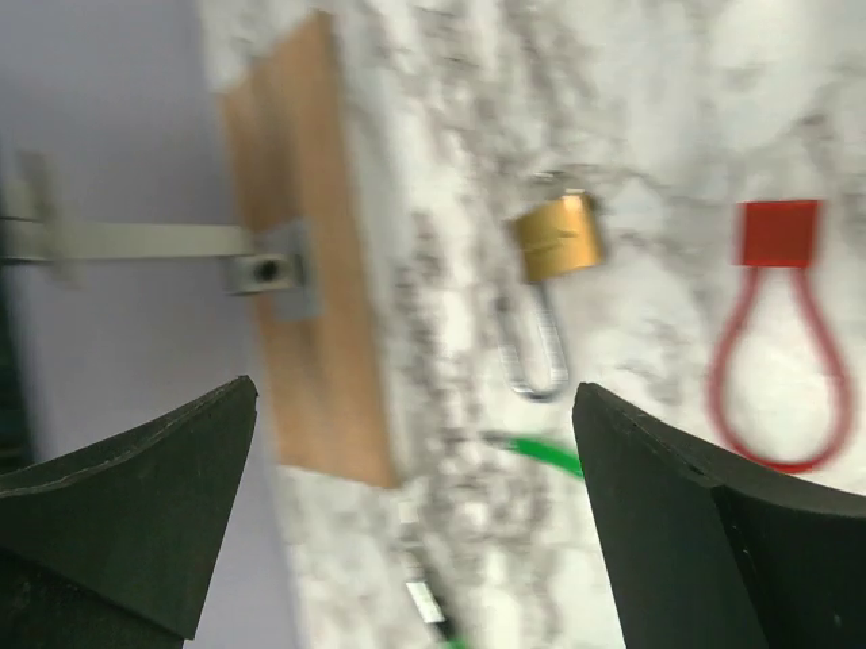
Figure out the distance from the fingertips to the brass padlock located at (558,235). Round it. Looks like 21 cm.
